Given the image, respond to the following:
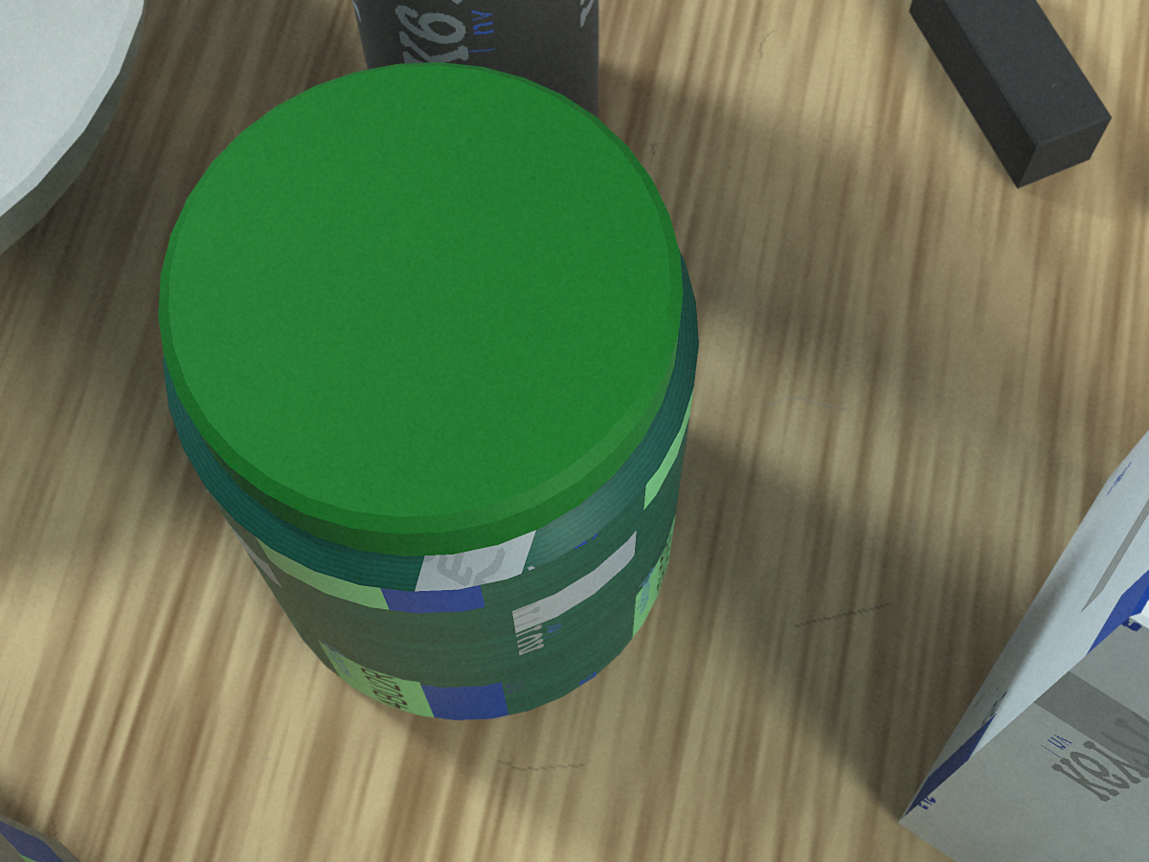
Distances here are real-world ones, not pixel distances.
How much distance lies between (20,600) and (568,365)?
0.173 meters

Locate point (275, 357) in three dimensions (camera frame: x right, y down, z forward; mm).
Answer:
(-46, -11, 255)

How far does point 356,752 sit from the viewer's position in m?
0.356

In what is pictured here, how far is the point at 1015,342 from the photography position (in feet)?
1.278

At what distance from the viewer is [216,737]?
35.7cm

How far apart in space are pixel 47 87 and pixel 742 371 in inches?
7.19

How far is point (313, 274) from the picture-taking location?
260 millimetres

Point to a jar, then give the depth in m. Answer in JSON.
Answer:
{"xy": [438, 379], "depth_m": 0.253}

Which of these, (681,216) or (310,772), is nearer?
(310,772)

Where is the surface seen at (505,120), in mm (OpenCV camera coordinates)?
(-11, -50, 270)

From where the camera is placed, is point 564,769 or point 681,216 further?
point 681,216

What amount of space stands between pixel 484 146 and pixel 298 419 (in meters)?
0.054

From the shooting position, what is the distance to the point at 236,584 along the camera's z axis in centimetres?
37.0

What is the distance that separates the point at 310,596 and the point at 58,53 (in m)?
0.191

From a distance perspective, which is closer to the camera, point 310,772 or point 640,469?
point 640,469

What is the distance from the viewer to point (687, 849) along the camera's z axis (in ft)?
1.141

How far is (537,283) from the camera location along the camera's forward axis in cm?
25.9

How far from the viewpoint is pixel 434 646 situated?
0.966 feet
